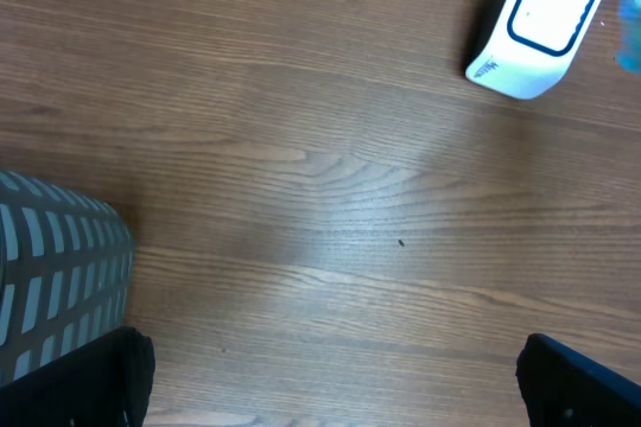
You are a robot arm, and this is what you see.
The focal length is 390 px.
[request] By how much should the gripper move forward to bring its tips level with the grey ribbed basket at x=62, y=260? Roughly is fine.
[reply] Only counting the approach direction, the grey ribbed basket at x=62, y=260 is forward of the fingertip plane by 11 centimetres.
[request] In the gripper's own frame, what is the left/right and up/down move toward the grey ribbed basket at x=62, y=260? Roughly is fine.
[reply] To center the grey ribbed basket at x=62, y=260 on the tool axis, the gripper moves 15 centimetres left and 4 centimetres down.
